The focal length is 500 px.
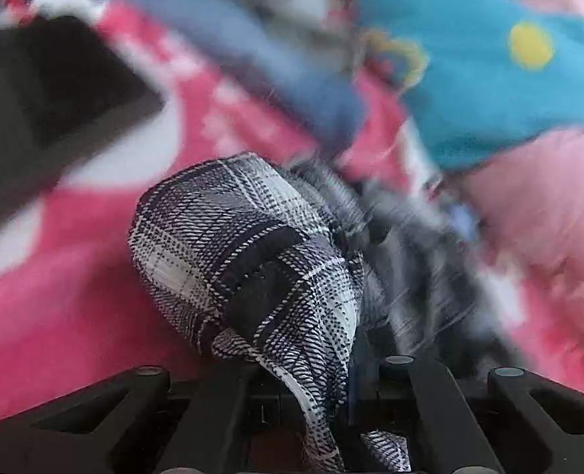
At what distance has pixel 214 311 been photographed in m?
0.117

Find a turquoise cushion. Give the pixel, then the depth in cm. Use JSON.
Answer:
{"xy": [494, 73], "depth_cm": 48.7}

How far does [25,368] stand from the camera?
126mm

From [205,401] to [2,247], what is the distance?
100 millimetres

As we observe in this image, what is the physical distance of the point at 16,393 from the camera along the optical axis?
0.121 m

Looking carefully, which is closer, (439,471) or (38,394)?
(439,471)

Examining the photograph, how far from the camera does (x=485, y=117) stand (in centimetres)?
47.6

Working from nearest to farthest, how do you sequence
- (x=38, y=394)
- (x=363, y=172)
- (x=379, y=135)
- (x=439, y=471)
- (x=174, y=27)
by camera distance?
1. (x=439, y=471)
2. (x=38, y=394)
3. (x=174, y=27)
4. (x=363, y=172)
5. (x=379, y=135)

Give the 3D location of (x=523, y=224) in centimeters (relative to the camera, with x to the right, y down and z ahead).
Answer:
(24.6, -1.2, 49.3)

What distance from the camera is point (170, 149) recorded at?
0.745 ft

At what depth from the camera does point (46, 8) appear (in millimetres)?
207

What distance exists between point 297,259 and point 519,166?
0.432m

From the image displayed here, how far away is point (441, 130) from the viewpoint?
0.486 m

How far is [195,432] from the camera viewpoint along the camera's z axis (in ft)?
0.252

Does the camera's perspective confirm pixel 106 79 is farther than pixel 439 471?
Yes

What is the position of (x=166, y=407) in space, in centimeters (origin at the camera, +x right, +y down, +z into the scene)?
(-2.5, 3.3, 9.1)

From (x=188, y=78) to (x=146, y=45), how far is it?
0.032 metres

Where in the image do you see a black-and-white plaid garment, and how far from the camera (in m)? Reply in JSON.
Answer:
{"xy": [260, 273], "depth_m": 0.118}
